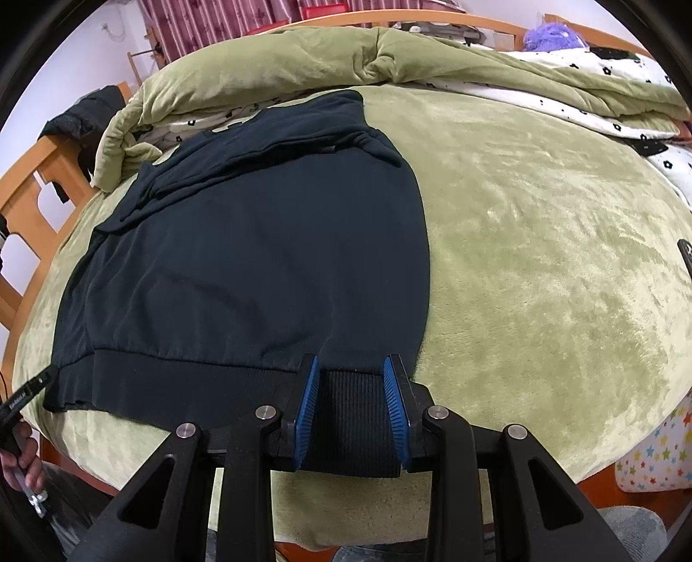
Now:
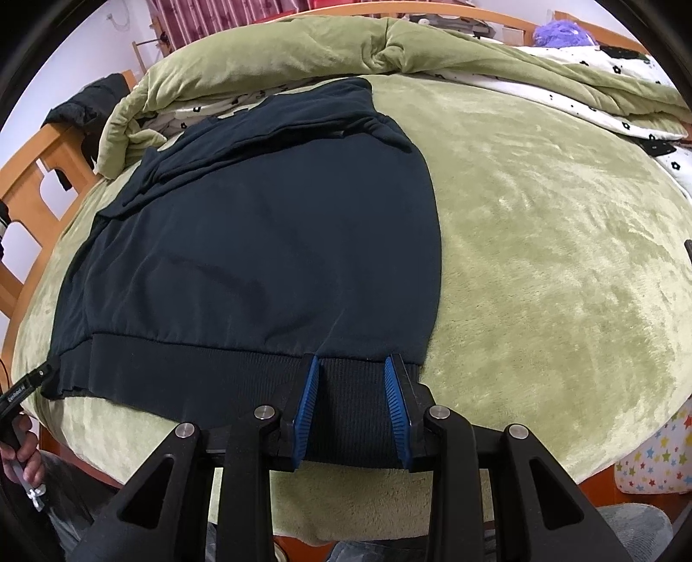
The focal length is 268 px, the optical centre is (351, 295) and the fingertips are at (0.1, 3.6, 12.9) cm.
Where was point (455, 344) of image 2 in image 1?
[444, 357]
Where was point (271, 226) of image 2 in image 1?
[266, 243]
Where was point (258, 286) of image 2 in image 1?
[255, 304]
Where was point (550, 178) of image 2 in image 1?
[540, 186]
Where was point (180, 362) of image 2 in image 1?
[181, 377]
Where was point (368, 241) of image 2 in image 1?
[359, 257]
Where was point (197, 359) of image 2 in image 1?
[199, 374]
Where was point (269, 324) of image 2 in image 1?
[265, 340]
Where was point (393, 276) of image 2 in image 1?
[383, 292]
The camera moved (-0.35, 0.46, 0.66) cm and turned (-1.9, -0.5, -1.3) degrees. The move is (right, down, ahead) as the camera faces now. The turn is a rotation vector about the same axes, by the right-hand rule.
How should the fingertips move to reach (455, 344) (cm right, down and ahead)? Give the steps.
In image 1: (444, 357)
Lens distortion: too large to triangulate
Depth by eye ≈ 13.7 cm
Right of the camera ≈ 5.7 cm
Down from the camera ≈ 2.7 cm
Offset = (right, down, depth) - fingertips = (5.7, 2.7, 13.7) - (0.1, 3.6, 12.9) = (5.6, -0.9, 0.8) cm
Would closing now pinch that exact spot? no
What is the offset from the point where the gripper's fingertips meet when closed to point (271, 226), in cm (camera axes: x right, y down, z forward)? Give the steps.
In image 1: (266, 243)
Lens distortion: small
With the camera's turn undone = (266, 243) rotated by (1.9, 0.5, 1.3) degrees = (269, 232)
Parallax in y = 232 - 226 = 6 px, too small to triangulate
Depth by eye ≈ 20.4 cm
Right of the camera ≈ -6.4 cm
Down from the camera ≈ -5.6 cm
Offset = (right, down, depth) - fingertips = (-6.4, -5.6, 20.4) - (0.1, 3.6, 12.9) = (-6.5, -9.2, 7.5) cm
Would closing now pinch that exact spot? no
